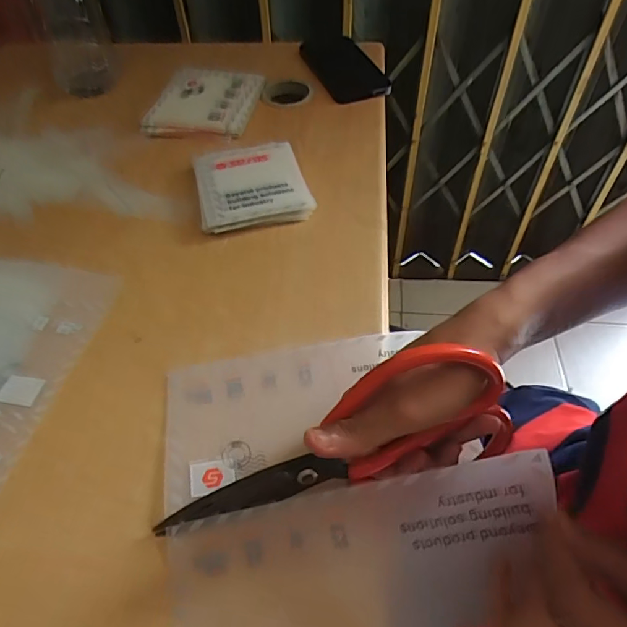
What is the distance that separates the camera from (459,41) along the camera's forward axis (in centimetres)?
103.8

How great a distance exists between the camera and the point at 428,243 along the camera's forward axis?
1.403 m

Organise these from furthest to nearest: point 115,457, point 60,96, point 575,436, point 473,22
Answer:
point 473,22, point 60,96, point 575,436, point 115,457

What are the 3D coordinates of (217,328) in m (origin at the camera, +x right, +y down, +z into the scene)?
(-0.077, 0.012, 0.378)

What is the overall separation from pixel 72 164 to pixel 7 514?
36.5 cm

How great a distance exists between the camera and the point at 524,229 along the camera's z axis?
1257 mm

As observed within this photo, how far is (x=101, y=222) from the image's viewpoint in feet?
1.499

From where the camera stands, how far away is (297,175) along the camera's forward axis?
1.543 ft

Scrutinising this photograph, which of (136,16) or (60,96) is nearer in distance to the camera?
(60,96)

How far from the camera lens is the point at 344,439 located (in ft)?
0.793

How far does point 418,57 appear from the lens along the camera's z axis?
0.932 metres

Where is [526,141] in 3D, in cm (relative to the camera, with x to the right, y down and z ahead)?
(47.7, -38.6, 105.4)

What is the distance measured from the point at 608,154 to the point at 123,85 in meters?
1.039

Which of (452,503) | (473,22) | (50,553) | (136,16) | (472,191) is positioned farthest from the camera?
(472,191)

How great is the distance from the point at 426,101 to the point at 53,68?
2.326 feet

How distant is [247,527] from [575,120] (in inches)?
43.25

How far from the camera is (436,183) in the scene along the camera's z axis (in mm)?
1163

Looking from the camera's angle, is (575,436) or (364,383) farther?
(575,436)

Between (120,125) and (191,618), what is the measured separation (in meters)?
0.505

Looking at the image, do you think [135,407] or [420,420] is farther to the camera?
[135,407]

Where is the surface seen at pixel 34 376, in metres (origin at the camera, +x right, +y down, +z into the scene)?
(-0.206, 0.047, 0.347)

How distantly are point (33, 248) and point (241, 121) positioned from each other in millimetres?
258

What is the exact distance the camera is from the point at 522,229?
1.262 meters
